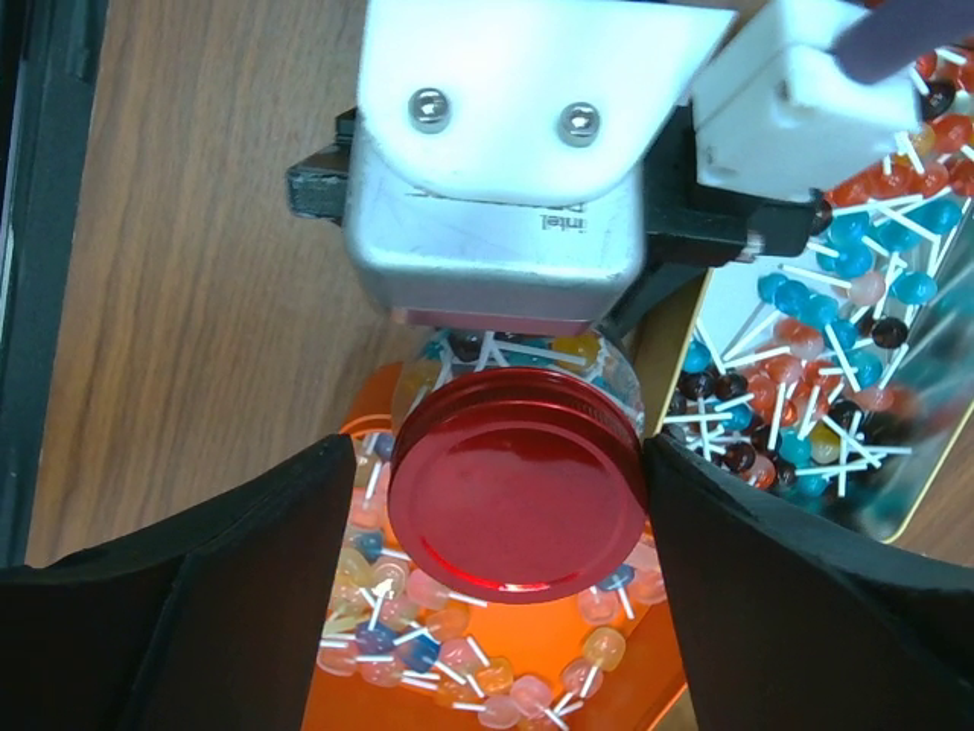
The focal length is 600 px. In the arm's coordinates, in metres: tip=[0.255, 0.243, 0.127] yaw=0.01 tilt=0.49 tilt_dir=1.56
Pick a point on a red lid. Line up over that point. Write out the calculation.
Red lid: pixel (519, 486)
Where the gripper would land: (493, 446)
Offset right in the picture: about 0.006 m
Offset up in the picture: about 0.001 m
Picture right, in the arm's axes = (cos(yaw), sin(yaw)) = (cos(0.01), sin(0.01)) = (1.000, 0.010)
Picture up, in the arm's axes = (-sin(yaw), cos(yaw)) = (-0.010, 1.000)
Move = offset right * picture right + offset up * picture up = 0.006 * (1.000, 0.010) + 0.001 * (-0.010, 1.000) = (0.006, 0.001) m
New position = tip + move = (0.255, 0.243) + (0.006, 0.001) = (0.261, 0.244) m
Distance to move = sqrt(0.006^2 + 0.001^2) = 0.006 m
Lined up to begin with (within 0.02 m)? 0.006 < 0.02, so yes
